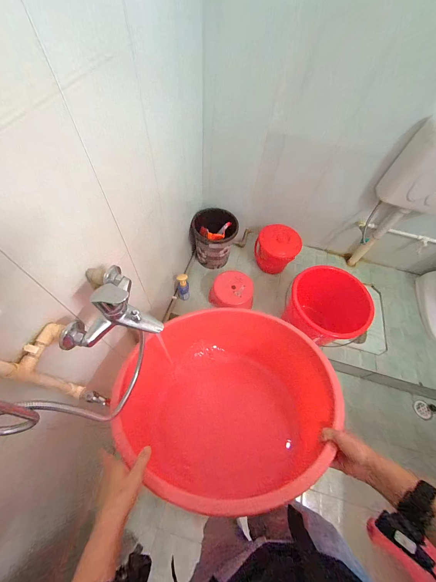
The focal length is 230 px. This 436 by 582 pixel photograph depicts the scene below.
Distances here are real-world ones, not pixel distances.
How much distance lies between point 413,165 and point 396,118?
223mm

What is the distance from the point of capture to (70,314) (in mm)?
549

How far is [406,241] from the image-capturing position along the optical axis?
1408mm

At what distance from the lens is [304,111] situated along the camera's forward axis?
1152 mm

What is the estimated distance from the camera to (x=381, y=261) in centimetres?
157.0

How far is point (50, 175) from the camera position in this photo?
1.329 ft

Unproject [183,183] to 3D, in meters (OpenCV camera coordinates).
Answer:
(-0.155, -0.479, 1.036)

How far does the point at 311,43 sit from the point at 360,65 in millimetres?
225

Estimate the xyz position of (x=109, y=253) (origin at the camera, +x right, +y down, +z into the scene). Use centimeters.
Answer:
(-29.4, -10.3, 63.3)

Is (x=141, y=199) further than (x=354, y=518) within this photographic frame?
No

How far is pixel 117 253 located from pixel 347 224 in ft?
4.549

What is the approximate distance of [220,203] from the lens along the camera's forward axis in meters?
1.506

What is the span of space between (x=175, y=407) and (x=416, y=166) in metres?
1.478

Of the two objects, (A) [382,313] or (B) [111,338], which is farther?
(A) [382,313]

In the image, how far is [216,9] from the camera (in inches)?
31.30

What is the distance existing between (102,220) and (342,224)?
1.422m

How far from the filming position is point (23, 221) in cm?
38.0

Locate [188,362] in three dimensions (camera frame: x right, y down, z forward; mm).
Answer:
(-112, 270, 885)

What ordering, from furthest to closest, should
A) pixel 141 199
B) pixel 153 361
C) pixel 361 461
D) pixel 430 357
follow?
pixel 430 357, pixel 153 361, pixel 141 199, pixel 361 461

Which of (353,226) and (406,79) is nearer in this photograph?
(406,79)

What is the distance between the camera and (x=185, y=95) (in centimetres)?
96.8

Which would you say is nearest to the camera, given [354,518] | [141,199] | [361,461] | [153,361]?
[361,461]

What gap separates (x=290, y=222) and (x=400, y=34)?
898 millimetres
